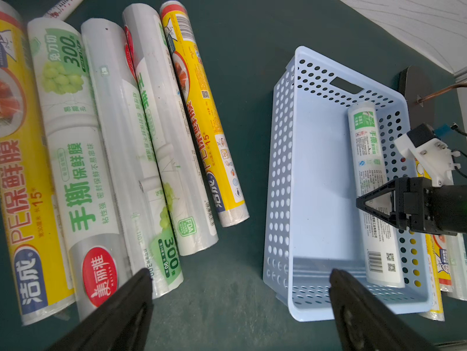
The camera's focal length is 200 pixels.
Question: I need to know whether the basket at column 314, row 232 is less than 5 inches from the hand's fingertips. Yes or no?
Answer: no

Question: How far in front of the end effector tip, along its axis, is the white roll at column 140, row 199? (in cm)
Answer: 10.9

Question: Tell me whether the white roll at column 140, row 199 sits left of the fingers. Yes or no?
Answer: yes

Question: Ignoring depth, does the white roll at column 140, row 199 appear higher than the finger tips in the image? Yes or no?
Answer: yes

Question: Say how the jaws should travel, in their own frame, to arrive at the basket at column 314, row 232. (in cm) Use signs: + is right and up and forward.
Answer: [11.8, -14.6, 19.1]

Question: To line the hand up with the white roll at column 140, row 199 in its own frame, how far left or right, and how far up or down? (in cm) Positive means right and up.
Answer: [-10.9, -2.9]

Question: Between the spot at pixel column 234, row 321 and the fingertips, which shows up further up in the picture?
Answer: the fingertips

